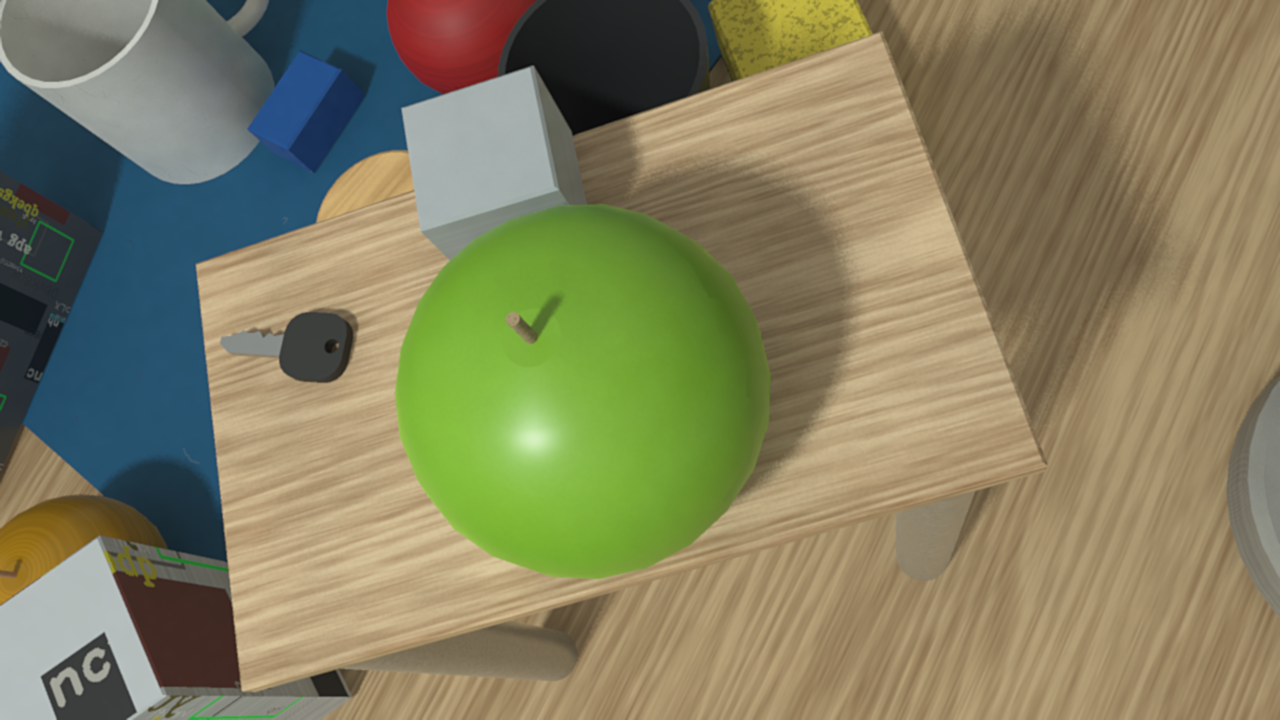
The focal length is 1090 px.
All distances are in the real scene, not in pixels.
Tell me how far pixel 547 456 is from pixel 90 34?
47.4 centimetres

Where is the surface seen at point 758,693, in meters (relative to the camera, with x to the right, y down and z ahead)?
(0.047, 0.132, 0.433)

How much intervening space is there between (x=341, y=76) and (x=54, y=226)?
0.160 metres

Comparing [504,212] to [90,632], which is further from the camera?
[90,632]

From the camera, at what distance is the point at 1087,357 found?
44.3 cm

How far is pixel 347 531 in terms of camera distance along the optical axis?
0.270m

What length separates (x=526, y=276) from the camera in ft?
0.660

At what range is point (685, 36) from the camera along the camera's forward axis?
43.6cm

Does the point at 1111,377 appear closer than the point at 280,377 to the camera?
No

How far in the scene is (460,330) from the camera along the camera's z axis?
0.660 ft

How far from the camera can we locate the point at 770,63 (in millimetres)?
467

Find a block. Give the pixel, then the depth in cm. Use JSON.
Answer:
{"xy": [306, 111], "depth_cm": 53.0}

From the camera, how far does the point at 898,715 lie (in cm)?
42.0

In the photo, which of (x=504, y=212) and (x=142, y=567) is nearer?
(x=504, y=212)

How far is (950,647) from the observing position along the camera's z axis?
1.387 ft

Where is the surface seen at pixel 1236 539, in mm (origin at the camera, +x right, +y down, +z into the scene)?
(222, 67, 406)

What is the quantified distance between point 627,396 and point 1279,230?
365 mm

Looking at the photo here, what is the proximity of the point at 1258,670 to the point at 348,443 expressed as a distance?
0.335 metres
